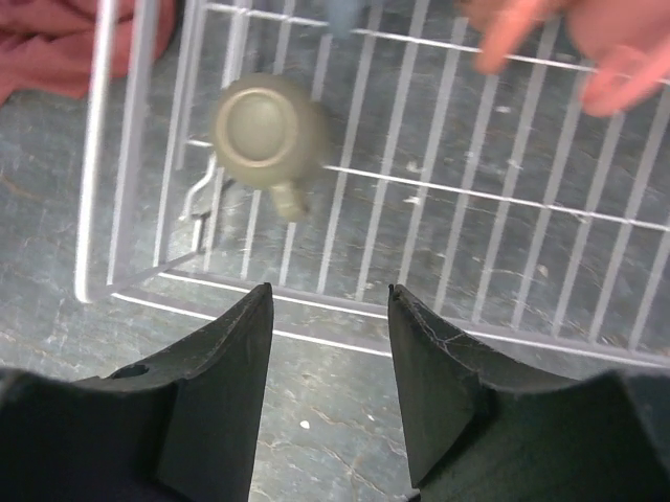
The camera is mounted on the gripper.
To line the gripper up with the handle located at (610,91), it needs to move 13.8 centimeters right.
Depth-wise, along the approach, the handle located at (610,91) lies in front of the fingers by 10.6 centimeters.
